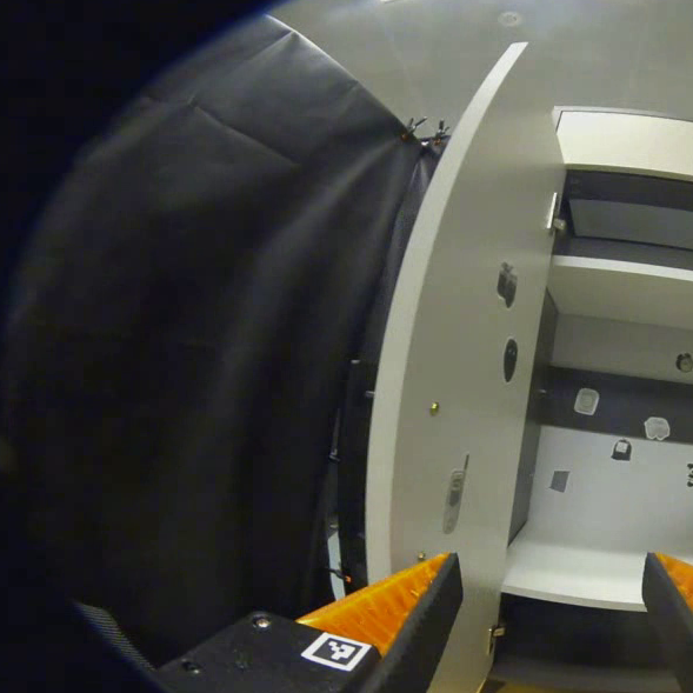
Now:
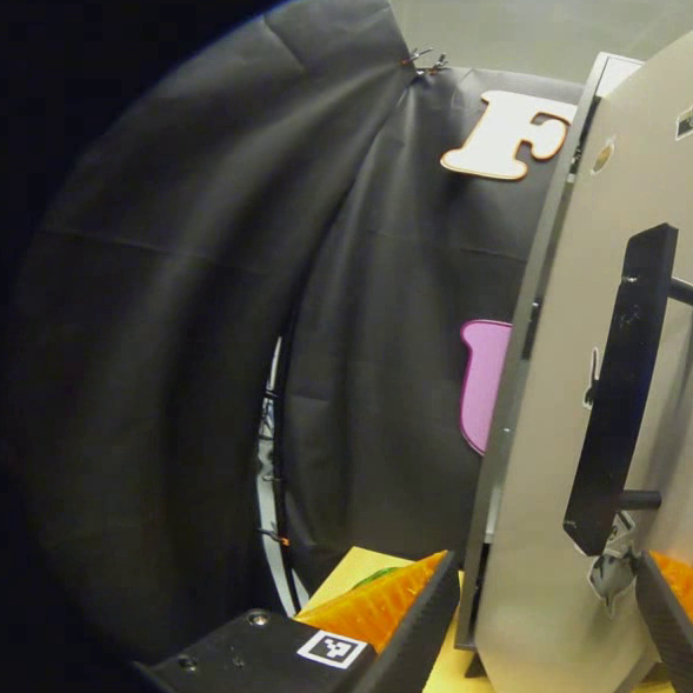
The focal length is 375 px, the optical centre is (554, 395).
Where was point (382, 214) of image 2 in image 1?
hidden
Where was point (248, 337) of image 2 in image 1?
[310, 411]
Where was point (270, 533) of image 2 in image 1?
[336, 571]
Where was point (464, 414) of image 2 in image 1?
hidden
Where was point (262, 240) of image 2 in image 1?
[307, 329]
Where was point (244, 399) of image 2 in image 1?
[308, 462]
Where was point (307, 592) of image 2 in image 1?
hidden
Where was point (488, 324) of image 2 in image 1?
hidden
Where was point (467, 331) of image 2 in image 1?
hidden
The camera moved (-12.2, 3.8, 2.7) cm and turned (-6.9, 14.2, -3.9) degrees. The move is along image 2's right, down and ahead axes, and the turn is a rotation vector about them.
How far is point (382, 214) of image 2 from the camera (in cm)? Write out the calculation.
Match in image 1: hidden, so can't triangulate
Estimated depth ≈ 61.7 cm
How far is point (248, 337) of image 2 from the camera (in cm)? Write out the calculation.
Match in image 1: (310, 411)
Lens distortion: too large to triangulate
Estimated depth ≈ 46.1 cm
